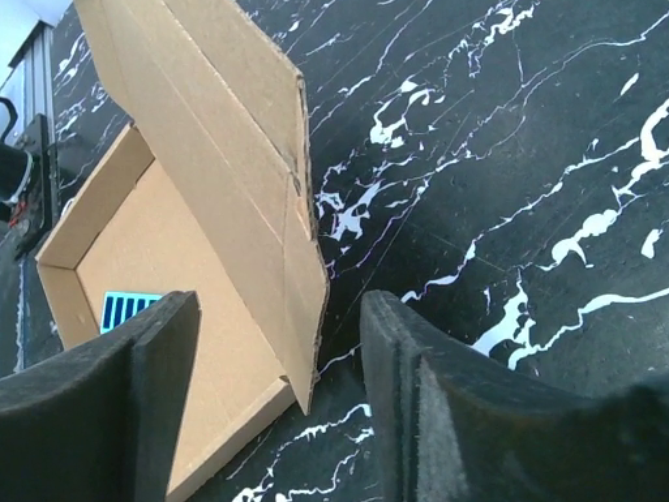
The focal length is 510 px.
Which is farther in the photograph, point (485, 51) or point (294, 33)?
point (294, 33)

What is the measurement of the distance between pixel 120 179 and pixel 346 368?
8.94 inches

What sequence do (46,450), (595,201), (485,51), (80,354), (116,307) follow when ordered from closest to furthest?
(46,450) < (80,354) < (595,201) < (485,51) < (116,307)

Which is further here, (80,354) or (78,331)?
(78,331)

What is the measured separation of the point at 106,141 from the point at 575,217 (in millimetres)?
437

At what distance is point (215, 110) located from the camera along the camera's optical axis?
16.2cm

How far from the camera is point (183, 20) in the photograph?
0.156 m

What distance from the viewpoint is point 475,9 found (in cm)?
27.3

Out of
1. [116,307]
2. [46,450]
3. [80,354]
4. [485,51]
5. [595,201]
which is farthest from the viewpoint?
[116,307]

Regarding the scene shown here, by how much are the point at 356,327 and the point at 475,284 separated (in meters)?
0.063

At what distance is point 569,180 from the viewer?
8.60 inches

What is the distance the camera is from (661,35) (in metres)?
0.214

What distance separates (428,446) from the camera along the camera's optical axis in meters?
0.087

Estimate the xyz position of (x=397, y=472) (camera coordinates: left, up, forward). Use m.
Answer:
(-0.014, -0.049, 0.114)

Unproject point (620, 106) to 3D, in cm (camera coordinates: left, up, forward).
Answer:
(-11.7, 6.0, 21.5)

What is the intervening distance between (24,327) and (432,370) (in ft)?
1.666

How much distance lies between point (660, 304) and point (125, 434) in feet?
0.595

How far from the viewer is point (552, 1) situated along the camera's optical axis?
0.812 feet

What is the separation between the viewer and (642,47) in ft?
0.711

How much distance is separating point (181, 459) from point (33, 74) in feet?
2.113

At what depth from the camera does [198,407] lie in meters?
0.298

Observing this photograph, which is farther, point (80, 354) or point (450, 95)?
point (450, 95)

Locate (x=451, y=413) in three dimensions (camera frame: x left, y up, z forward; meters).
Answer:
(-0.017, -0.023, 0.074)
